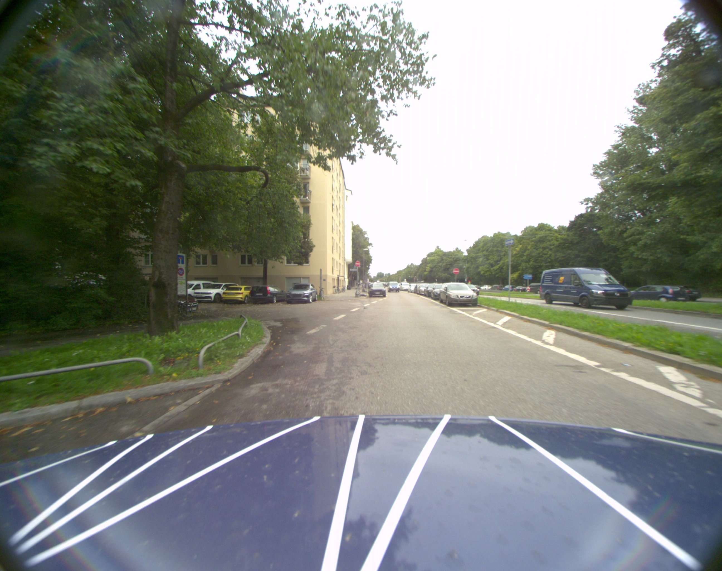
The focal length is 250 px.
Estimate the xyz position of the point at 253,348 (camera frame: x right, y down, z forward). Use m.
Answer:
(-2.61, 1.44, 6.10)

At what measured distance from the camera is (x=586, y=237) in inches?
1821

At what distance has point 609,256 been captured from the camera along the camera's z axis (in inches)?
1684

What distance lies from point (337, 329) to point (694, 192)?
17.5 m

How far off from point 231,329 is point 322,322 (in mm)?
4075

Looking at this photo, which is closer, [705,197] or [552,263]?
[705,197]

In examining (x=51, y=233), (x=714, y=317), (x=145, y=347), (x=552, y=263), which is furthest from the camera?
(x=552, y=263)

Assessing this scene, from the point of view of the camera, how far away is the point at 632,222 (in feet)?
116

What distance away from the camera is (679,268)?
34.1 meters

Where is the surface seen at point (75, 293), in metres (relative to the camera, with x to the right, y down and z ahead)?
(-9.82, 0.18, 8.68)

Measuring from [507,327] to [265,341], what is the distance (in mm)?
7739

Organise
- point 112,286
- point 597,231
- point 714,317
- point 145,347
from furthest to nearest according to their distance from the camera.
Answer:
point 597,231, point 714,317, point 112,286, point 145,347

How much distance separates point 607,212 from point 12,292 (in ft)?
182

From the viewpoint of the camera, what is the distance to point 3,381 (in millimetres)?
3567

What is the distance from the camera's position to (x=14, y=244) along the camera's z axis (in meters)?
7.35

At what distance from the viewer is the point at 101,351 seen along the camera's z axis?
4917mm

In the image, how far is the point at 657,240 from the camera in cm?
3286

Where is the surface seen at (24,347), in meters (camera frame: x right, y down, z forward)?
(-8.62, 1.50, 6.47)

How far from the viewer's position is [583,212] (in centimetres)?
4747

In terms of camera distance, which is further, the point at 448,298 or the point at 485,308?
the point at 448,298

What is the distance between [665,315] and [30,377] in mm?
20995

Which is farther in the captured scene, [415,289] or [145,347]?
[415,289]

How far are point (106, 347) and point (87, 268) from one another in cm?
611
